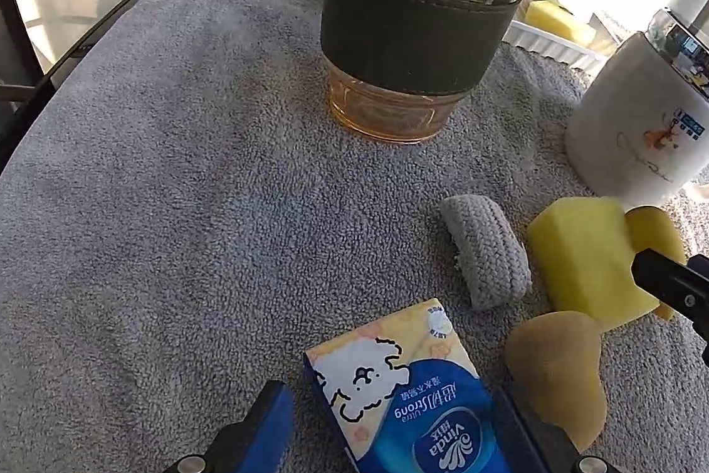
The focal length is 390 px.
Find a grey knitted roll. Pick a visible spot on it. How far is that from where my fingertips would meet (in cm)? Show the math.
Where the fingertips would meet: at (388, 391), depth ≈ 13.1 cm
Grey knitted roll: at (484, 250), depth ≈ 15.6 cm
Ahead = object depth - fingertip depth = 15.6 - 13.1 = 2.5 cm
Right of the fingertips ≈ 3.9 cm
Down from the fingertips ≈ -5.1 cm
Total distance = √(ahead² + right² + down²) = √(2.5² + 3.9² + (-5.1)²) = 6.9 cm
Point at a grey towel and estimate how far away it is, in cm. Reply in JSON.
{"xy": [142, 241], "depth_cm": 15.0}
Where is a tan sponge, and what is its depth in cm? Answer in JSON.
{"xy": [556, 372], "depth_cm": 12.9}
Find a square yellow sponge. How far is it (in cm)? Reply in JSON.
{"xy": [581, 260], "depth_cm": 15.7}
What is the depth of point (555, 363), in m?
0.130
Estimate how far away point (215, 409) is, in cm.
13.1
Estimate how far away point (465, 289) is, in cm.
17.0
